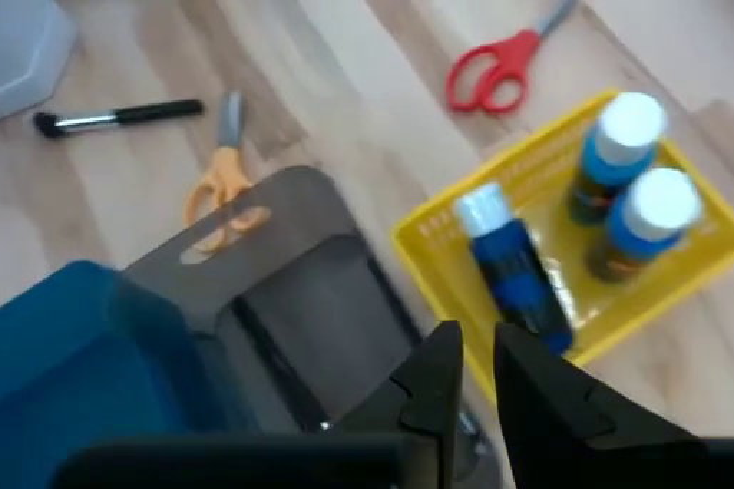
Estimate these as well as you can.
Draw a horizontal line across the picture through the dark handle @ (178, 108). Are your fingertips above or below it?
Below.
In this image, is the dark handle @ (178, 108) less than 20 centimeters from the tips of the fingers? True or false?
False.
